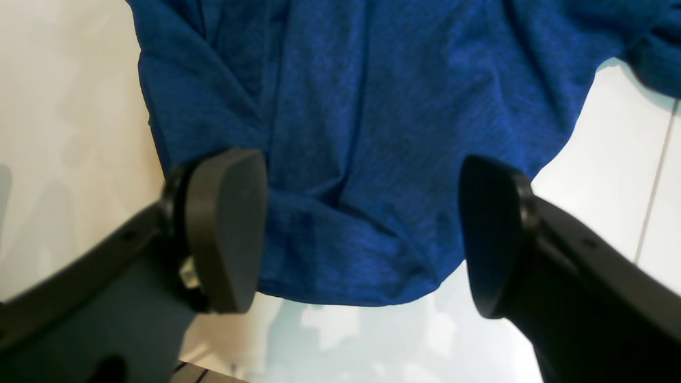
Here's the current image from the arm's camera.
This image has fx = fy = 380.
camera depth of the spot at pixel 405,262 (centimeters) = 19.7
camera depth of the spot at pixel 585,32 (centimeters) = 17.8
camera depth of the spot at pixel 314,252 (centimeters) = 19.7
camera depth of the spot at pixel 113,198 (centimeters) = 25.7
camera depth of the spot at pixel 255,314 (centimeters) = 23.0
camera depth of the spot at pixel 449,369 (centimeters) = 19.9
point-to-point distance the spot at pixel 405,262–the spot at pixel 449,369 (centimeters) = 6.5
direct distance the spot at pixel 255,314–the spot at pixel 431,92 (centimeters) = 16.5
